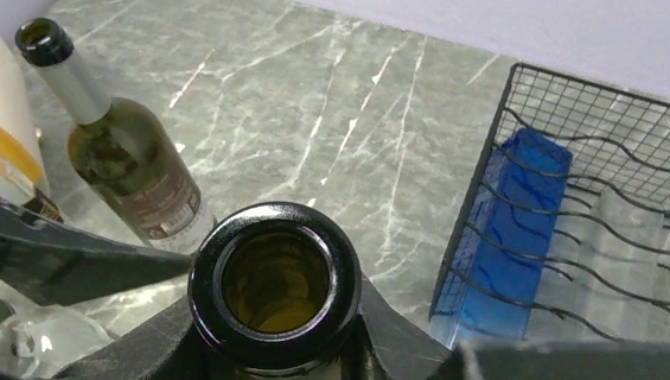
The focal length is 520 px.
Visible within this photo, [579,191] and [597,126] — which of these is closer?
[579,191]

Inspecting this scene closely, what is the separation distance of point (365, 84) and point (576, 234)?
0.959ft

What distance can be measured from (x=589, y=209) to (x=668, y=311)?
0.118m

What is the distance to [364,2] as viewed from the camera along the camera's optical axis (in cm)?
68.0

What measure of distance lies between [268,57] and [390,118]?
0.609 feet

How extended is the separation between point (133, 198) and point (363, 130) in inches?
11.57

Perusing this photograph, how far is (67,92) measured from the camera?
0.321 meters

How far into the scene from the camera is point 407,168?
57.6 centimetres

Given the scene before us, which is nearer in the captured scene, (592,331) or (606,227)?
(592,331)

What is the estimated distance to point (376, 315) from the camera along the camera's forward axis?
102 millimetres

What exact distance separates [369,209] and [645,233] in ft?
0.904

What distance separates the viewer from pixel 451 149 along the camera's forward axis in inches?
23.07

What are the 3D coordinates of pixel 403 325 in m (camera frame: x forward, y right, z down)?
(0.096, 0.013, 0.025)

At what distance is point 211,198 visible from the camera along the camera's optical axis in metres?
0.573

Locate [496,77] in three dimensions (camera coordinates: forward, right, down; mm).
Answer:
(631, 193, -134)

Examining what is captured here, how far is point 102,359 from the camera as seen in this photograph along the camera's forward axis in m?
0.077

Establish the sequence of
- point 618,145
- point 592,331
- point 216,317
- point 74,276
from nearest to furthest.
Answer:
point 216,317
point 74,276
point 592,331
point 618,145

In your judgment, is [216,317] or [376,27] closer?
[216,317]

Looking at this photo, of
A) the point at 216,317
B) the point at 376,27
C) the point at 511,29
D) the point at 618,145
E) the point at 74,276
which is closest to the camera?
the point at 216,317

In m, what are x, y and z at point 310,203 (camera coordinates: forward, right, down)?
(0.562, -0.028, 0.015)

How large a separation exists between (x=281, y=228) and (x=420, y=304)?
0.418 metres

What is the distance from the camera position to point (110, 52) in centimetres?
69.8

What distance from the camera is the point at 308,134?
60.8 cm
